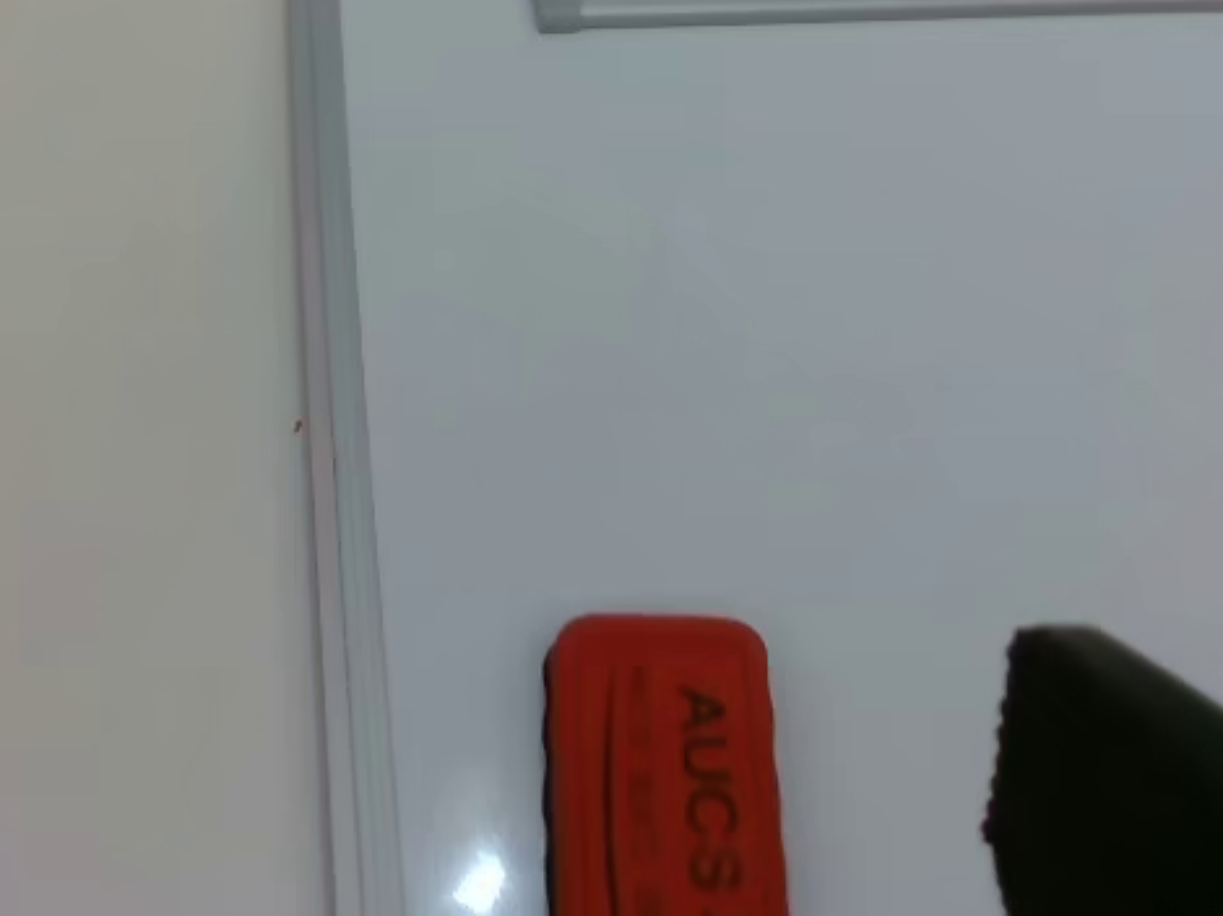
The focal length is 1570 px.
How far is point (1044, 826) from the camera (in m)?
0.110
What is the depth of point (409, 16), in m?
0.466
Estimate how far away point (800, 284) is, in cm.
43.1
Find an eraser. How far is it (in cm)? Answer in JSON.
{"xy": [667, 763], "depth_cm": 33.9}
